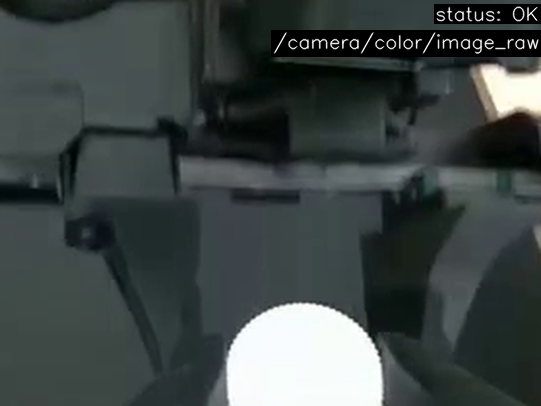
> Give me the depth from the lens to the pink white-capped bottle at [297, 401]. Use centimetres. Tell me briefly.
Roughly 10.1 centimetres.
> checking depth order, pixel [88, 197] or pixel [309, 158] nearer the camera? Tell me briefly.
The closer one is pixel [88, 197].
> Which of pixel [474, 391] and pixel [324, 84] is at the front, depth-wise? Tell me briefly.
Pixel [474, 391], by the look of it.
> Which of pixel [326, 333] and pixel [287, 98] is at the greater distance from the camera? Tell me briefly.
I'd go with pixel [287, 98].
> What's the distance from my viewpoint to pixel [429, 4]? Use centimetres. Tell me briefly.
Roughly 11.6 centimetres from the viewpoint.
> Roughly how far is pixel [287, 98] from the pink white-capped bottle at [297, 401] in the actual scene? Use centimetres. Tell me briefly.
I get 8.3 centimetres.
